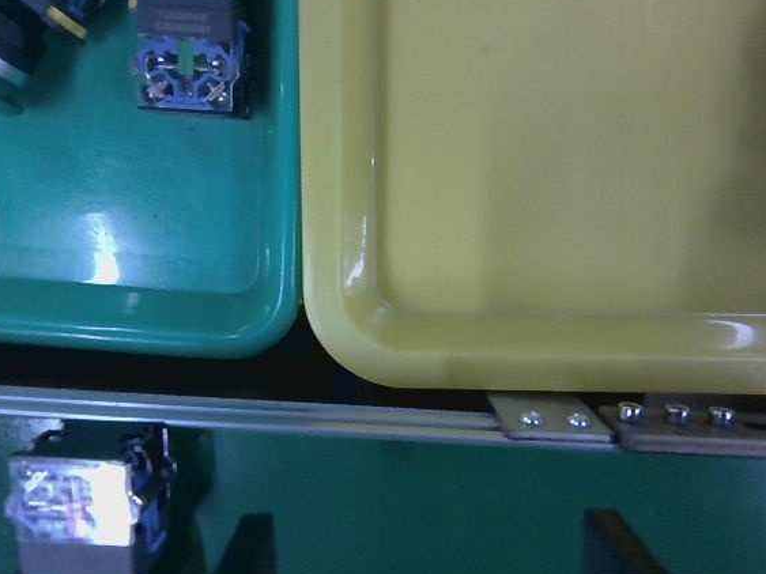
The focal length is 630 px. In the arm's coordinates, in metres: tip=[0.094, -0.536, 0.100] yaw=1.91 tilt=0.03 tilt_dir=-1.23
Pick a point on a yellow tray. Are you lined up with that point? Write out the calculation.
Yellow tray: at (557, 203)
Going straight down, the gripper lands at: (421, 482)
Offset right in the image ≈ 0.055 m
Offset up in the image ≈ 0.088 m
Image right, in the arm's axes = (cos(yaw), sin(yaw)) = (cos(1.91), sin(1.91)) = (-0.333, 0.943)
Image up, in the arm's axes = (-sin(yaw), cos(yaw)) = (-0.943, -0.333)
Move = offset right × image right + offset up × image up = 0.055 × (-0.333, 0.943) + 0.088 × (-0.943, -0.333) = (-0.101, 0.023) m
Goal = tip + move = (0.094, -0.536) + (-0.101, 0.023) = (-0.007, -0.513) m
Length of the move = √((-0.101)² + 0.023²) = 0.104 m
Lined up (within 0.02 m)? 0.104 ≥ 0.02, so no
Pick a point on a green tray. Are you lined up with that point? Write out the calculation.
Green tray: at (109, 226)
Going straight down, the gripper lands at: (421, 482)
Offset right in the image ≈ -0.121 m
Offset up in the image ≈ 0.083 m
Image right, in the arm's axes = (cos(yaw), sin(yaw)) = (cos(1.91), sin(1.91)) = (-0.333, 0.943)
Image up, in the arm's axes = (-sin(yaw), cos(yaw)) = (-0.943, -0.333)
Move = offset right × image right + offset up × image up = -0.121 × (-0.333, 0.943) + 0.083 × (-0.943, -0.333) = (-0.038, -0.142) m
Goal = tip + move = (0.094, -0.536) + (-0.038, -0.142) = (0.056, -0.678) m
Length of the move = √((-0.038)² + (-0.142)²) = 0.147 m
Lined up (within 0.02 m)? 0.147 ≥ 0.02, so no
